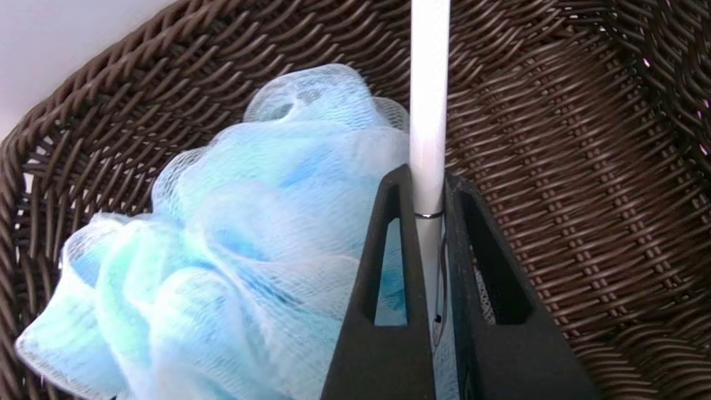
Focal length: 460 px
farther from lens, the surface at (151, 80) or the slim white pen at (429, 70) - the surface at (151, 80)
